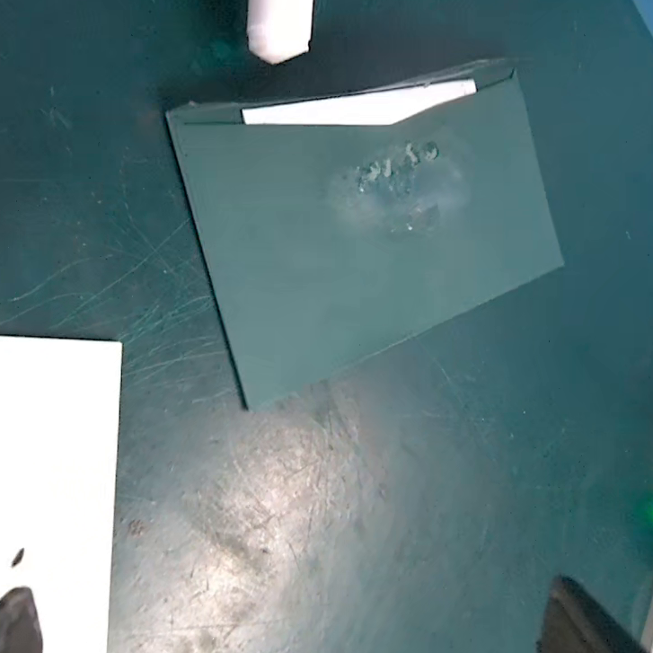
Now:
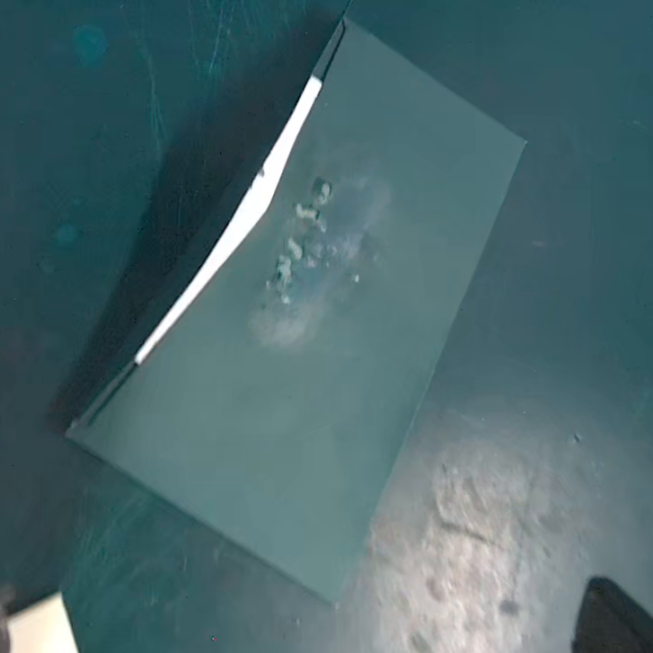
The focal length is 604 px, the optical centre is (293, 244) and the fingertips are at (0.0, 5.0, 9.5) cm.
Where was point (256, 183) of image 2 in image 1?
[387, 94]
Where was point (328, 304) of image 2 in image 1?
[383, 223]
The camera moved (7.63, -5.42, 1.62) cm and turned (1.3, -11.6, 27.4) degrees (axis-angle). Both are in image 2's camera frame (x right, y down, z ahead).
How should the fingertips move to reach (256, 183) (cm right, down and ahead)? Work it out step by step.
Same point in image 1: (387, 94)
Lens distortion: small
With the camera's turn undone = (387, 94) rotated by (-1.3, 11.6, -27.4) degrees = (431, 46)
Disparity in x = 431 - 256 = 175 px
Pixels from centre = 431 - 293 = 138 px
Depth = (focal length * move right - pixels from centre * move ahead) / disparity = (604 * 7.63 - 138 * 1.62) / 175 = (4608.52 - 223.56) / 175 = 4384.96 / 175 = 25.1 cm
Right of the camera: about -1.5 cm
Down from the camera: about -2.3 cm
Offset = (right, down, depth) - fingertips = (-1.5, -2.3, 25.1) - (0.0, 5.0, 9.5) = (-1.5, -7.3, 15.6) cm
Between the fingers? no
